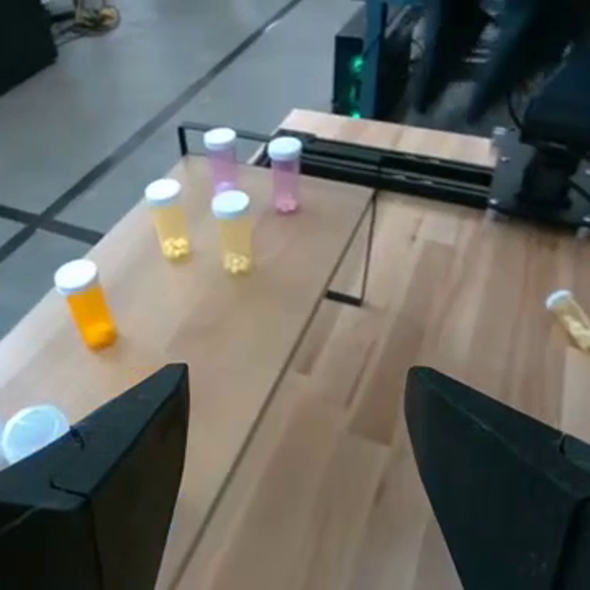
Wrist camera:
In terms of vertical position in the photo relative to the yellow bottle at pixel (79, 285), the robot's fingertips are further down.
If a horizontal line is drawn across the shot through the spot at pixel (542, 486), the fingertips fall above it.
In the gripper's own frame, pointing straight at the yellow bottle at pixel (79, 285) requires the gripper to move down.
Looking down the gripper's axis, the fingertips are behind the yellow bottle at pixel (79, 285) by 212 mm.
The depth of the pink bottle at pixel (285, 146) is 427 mm.
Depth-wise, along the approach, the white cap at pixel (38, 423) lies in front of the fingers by 125 mm.
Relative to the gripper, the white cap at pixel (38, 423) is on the left.
